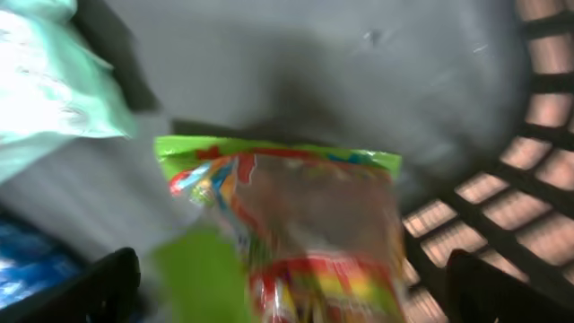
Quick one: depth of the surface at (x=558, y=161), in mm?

~140 millimeters.

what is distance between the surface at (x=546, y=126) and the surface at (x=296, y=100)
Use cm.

~13.2 centimeters.

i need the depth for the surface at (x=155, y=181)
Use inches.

~7.0 inches.

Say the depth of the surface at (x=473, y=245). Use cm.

~13.9 centimeters.

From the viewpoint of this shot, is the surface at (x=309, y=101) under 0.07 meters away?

No.

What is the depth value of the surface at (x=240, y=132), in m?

~0.170 meters.

